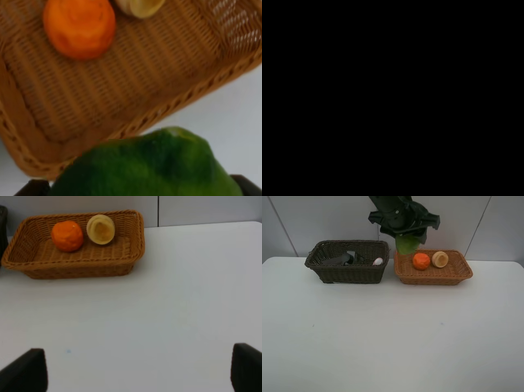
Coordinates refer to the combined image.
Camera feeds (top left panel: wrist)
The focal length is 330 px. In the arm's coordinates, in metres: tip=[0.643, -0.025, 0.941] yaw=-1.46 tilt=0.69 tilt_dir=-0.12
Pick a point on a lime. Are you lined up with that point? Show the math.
Lime: at (145, 188)
Going straight down, the gripper lands at: (138, 187)
Error right in the image: about -0.007 m (as if seen from straight overhead; perspective puts the point's pixel right of the landing spot)
Error up in the image: about -0.001 m
Image right, in the arm's axes = (cos(yaw), sin(yaw)) = (cos(-1.46), sin(-1.46)) = (0.111, -0.994)
Image up, in the arm's axes = (-sin(yaw), cos(yaw)) = (0.994, 0.111)
Move = error right * image right + error up * image up = -0.007 * (0.111, -0.994) + (-0.001) * (0.994, 0.111) = (-0.002, 0.007) m
New position = tip + move = (0.643, -0.025) + (-0.002, 0.007) = (0.641, -0.018) m
Distance to move = sqrt((-0.002)^2 + 0.007^2) = 0.007 m
Lined up (within 0.02 m)? 0.007 < 0.02, so yes
